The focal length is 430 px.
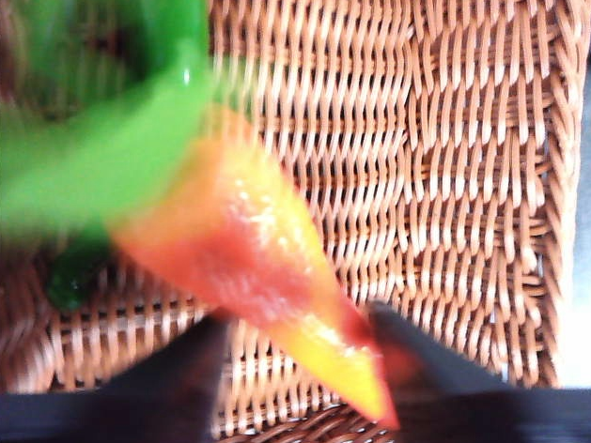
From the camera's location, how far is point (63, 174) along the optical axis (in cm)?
10.5

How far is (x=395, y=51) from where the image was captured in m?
0.174

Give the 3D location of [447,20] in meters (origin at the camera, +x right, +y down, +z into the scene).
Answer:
(0.059, -0.079, 0.167)

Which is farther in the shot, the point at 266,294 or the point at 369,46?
the point at 369,46

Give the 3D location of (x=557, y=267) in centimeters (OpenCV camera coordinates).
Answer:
(9.2, 1.6, 14.9)

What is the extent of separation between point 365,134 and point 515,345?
9.9 centimetres

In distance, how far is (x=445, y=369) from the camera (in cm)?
7.3

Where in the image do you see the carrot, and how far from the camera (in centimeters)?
(268, 278), 11.1 centimeters

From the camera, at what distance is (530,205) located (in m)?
0.152

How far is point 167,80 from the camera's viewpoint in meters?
0.113

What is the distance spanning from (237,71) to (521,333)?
0.140 metres

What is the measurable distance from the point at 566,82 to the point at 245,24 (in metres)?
0.110

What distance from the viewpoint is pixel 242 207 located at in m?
0.114

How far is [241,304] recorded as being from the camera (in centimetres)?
11.0

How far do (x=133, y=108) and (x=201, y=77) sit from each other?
0.020 m

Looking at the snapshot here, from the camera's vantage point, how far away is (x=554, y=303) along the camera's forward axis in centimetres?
15.1

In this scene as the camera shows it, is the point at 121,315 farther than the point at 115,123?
Yes

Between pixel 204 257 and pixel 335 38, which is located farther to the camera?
pixel 335 38
